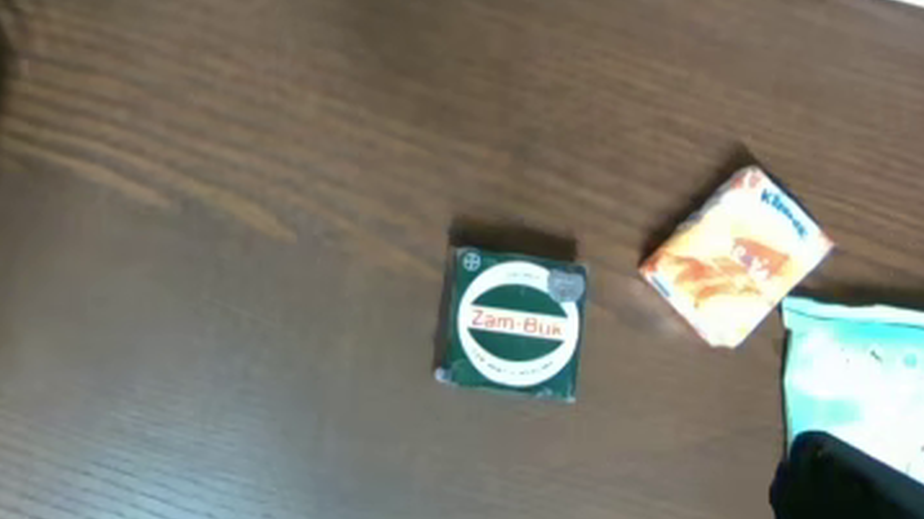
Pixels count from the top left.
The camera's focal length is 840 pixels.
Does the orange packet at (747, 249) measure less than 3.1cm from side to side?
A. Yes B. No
B. No
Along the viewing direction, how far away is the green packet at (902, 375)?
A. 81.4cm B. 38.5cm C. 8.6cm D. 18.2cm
B. 38.5cm
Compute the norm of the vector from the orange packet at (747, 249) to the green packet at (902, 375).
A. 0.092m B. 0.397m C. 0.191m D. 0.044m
A. 0.092m
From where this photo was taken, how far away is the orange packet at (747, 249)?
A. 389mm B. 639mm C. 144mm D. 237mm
A. 389mm
